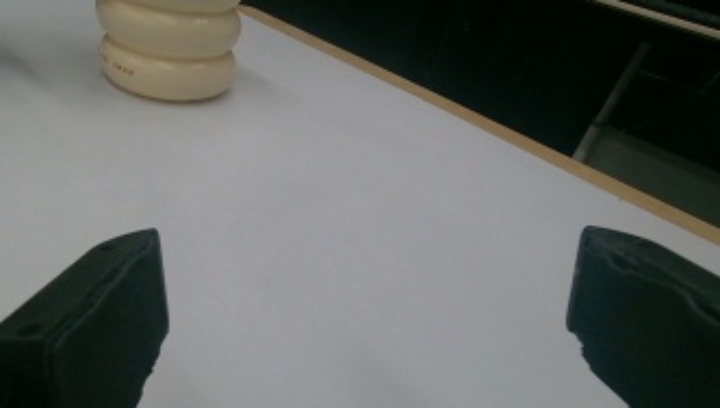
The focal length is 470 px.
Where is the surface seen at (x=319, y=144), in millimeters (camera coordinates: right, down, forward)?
(-30, -44, 351)

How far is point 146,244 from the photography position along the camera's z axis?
0.08m

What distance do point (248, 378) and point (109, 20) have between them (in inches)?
10.73

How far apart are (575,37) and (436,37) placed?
419 mm

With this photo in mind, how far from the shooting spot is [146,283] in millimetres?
79

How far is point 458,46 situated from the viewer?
163.4 cm

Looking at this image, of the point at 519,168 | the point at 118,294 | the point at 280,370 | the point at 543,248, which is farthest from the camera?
the point at 519,168

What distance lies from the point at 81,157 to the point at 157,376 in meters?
0.16

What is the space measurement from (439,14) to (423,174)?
1.33 metres

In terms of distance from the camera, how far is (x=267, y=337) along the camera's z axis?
0.628 feet

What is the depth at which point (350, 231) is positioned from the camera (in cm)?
26.9

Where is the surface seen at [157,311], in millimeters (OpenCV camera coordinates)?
(-37, 20, 83)

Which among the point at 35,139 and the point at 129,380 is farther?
the point at 35,139

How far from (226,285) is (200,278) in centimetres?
1.2

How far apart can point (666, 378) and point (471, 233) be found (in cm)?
23.0

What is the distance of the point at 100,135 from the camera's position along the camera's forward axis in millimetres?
284

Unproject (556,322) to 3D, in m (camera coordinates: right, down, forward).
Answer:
(0.101, 0.061, 0.249)

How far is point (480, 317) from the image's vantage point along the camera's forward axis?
235mm

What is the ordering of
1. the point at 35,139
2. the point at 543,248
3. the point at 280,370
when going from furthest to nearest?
the point at 543,248 > the point at 35,139 > the point at 280,370

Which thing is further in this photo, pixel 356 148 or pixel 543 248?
pixel 356 148

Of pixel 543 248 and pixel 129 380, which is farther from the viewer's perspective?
pixel 543 248

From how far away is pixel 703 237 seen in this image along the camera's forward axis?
1.364 feet

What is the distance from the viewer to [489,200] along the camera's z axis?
0.34 metres
